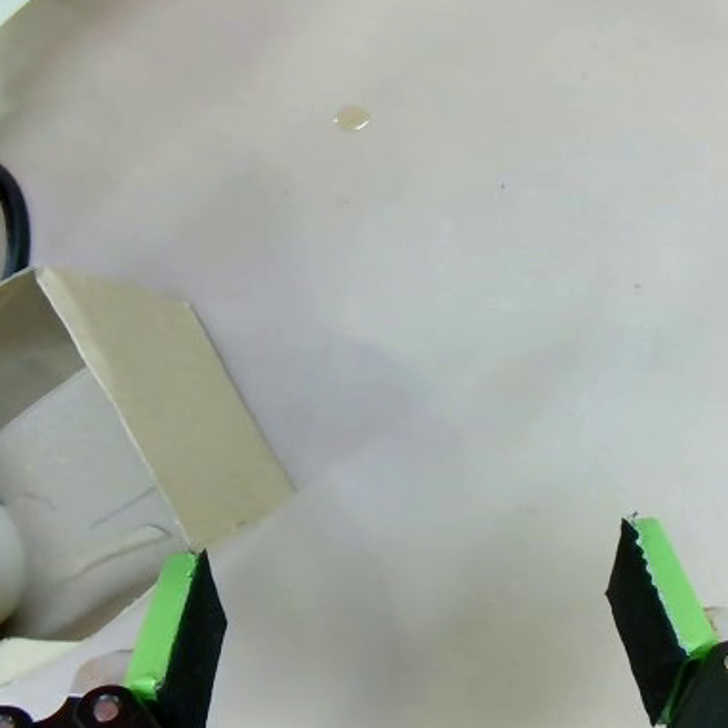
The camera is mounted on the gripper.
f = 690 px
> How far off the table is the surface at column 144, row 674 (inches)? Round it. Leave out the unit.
6
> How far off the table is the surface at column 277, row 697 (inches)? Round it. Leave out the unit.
0
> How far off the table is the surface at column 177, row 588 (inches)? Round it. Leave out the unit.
5
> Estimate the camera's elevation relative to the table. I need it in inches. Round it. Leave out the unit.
9
